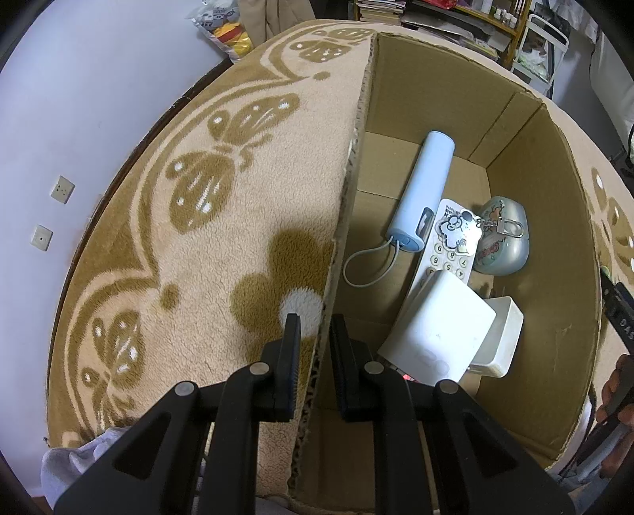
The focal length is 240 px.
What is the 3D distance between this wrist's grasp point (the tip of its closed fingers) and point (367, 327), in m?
0.051

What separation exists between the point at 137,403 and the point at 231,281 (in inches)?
6.61

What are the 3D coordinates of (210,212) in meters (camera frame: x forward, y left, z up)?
(0.209, 0.095, 0.043)

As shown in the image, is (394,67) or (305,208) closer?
(394,67)

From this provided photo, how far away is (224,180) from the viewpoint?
0.218 metres

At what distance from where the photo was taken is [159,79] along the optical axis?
0.646 metres

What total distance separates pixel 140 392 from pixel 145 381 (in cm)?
1.8

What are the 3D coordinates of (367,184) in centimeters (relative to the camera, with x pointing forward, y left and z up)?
(18.8, -4.3, 6.0)

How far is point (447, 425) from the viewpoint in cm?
5.0

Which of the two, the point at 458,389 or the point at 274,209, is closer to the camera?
the point at 458,389

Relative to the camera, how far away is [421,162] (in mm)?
165

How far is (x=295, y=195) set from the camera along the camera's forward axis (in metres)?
0.201

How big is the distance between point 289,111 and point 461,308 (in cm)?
25.0

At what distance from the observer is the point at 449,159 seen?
0.165m

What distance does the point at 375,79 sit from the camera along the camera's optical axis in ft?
0.467

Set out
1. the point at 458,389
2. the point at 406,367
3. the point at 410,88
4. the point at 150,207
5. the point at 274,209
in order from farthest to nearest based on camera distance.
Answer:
the point at 150,207 → the point at 274,209 → the point at 410,88 → the point at 406,367 → the point at 458,389

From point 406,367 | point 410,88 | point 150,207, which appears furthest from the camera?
point 150,207

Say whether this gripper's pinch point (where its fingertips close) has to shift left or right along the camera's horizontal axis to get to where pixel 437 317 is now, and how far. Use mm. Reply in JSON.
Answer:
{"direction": "right", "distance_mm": 67}

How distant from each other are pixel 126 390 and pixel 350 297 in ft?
0.796

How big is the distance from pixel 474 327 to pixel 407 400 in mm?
82

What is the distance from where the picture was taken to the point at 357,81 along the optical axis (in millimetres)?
239

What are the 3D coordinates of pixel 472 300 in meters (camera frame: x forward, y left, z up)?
(0.116, -0.090, -0.024)

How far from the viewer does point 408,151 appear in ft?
0.641

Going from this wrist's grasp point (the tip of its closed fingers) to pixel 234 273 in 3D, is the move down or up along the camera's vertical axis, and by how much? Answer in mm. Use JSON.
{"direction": "up", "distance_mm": 23}

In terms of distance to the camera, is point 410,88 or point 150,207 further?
point 150,207

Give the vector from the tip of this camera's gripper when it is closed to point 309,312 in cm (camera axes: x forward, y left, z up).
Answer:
(4.1, 0.3, -0.3)

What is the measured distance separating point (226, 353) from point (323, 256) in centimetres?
10.6
